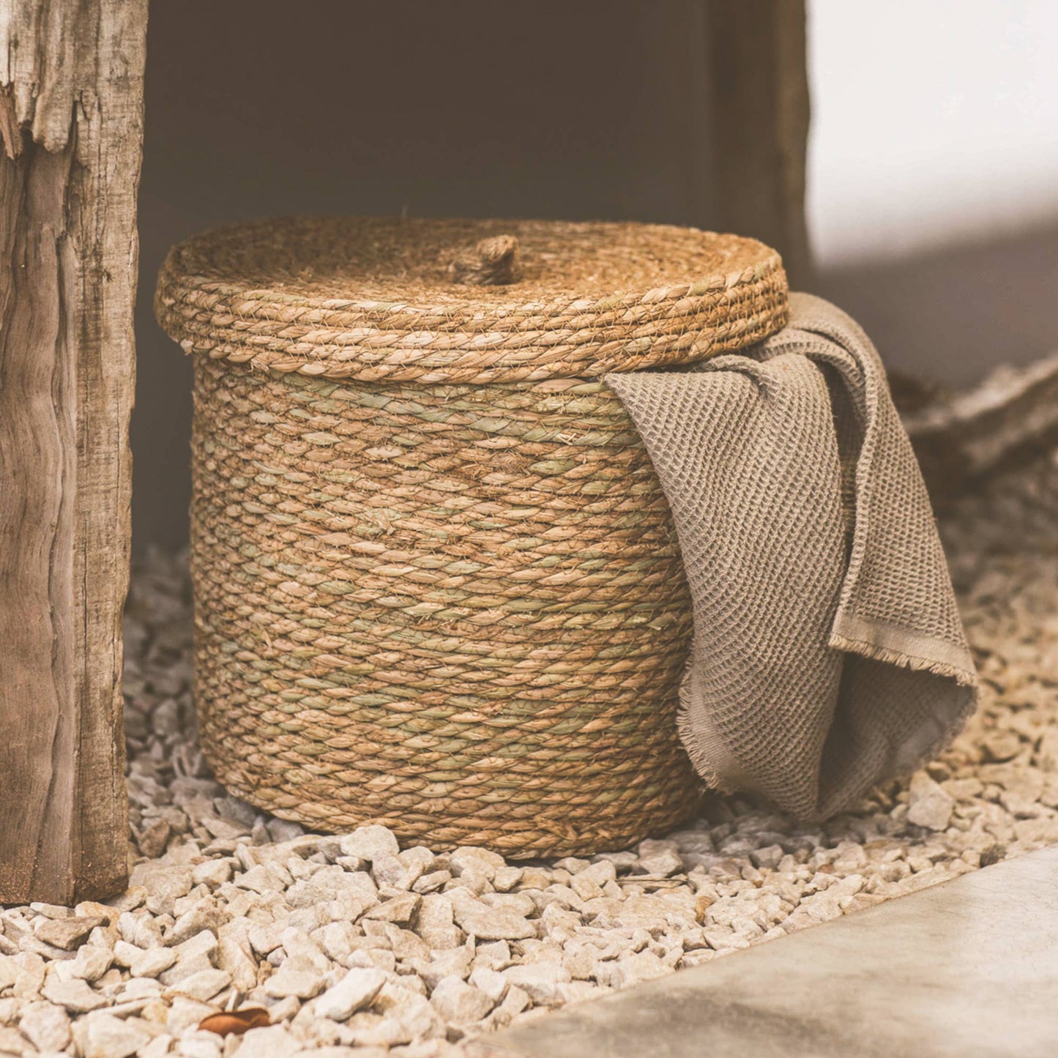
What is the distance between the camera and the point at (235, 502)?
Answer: 1.185 meters or so.
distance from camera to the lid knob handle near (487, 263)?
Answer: Its depth is about 1.192 meters.
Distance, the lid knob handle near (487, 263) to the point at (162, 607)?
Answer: Roughly 0.476 meters in a straight line.
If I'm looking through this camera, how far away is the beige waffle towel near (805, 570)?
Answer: I'd estimate 1.128 meters.
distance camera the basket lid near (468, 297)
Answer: Depth: 1.153 meters.
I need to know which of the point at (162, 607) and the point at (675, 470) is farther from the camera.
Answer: It would be the point at (162, 607).
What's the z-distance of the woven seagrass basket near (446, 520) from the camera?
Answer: About 1.125 meters.
